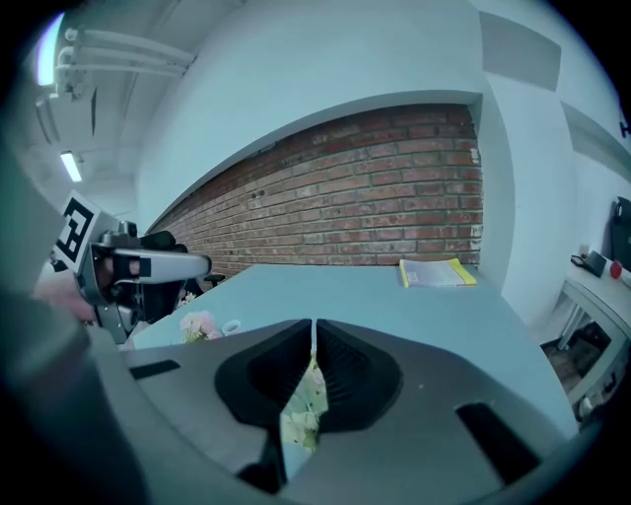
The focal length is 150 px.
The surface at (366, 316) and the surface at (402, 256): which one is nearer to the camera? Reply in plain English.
The closer one is the surface at (366, 316).
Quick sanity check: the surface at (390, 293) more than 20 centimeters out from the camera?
Yes
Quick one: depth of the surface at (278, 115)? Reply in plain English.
About 49.9 centimeters.
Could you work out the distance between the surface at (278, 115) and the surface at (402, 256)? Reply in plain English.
About 81.2 centimeters.
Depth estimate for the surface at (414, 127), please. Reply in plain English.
I'd estimate 42.4 centimeters.
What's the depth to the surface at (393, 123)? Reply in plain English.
45.2 centimeters.
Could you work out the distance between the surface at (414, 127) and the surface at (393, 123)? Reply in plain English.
Straight line: 8.4 centimeters.
